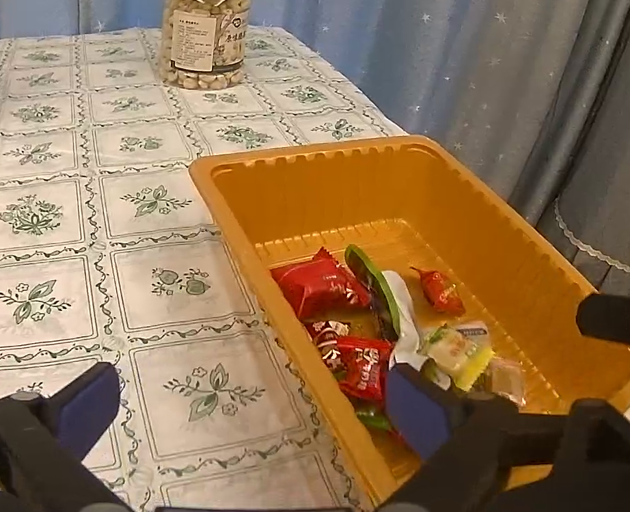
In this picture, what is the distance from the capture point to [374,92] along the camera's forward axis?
1031 mm

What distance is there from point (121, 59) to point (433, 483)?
0.643 metres

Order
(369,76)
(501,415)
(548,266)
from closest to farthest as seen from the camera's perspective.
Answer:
(501,415), (548,266), (369,76)

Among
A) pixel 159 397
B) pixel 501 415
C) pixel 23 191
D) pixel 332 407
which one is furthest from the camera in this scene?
pixel 23 191

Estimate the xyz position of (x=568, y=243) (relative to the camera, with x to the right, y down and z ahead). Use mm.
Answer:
(687, -32, 1262)

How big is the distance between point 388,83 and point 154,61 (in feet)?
1.821

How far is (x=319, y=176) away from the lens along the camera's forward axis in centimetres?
37.5

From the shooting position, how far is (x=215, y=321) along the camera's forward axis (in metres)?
0.312

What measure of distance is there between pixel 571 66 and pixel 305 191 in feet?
3.688

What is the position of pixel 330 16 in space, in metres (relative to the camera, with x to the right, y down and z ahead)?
(0.038, -0.457, 0.908)

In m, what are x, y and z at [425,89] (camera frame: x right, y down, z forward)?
(0.228, -0.333, 0.981)

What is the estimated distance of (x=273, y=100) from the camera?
55.3 cm

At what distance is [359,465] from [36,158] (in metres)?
0.368

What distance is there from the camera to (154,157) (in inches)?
16.64

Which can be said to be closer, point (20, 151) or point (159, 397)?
point (159, 397)

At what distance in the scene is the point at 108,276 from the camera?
0.320 metres

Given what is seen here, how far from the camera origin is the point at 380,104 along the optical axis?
1.028 meters

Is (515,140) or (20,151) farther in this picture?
(515,140)

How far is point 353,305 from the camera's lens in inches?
12.84

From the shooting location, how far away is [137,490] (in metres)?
0.219

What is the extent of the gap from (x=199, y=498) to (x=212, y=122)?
0.371 m

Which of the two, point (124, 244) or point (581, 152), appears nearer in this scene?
point (124, 244)

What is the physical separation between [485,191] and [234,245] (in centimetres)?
20.5
